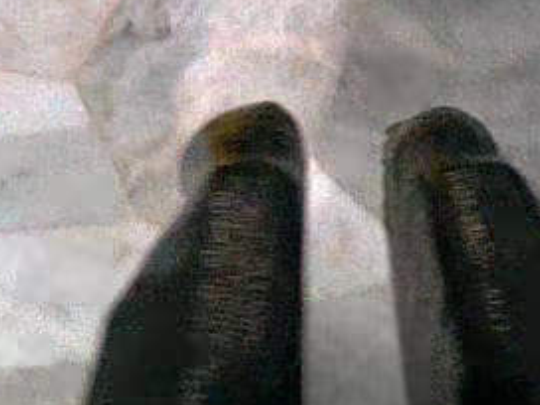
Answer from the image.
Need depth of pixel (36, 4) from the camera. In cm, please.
98.4 cm
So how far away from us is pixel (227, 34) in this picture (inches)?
36.6 in
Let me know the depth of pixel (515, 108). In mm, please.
837 mm
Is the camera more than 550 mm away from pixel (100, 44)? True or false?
true
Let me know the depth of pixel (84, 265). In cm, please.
81.4 cm
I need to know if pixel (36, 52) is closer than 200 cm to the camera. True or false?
true
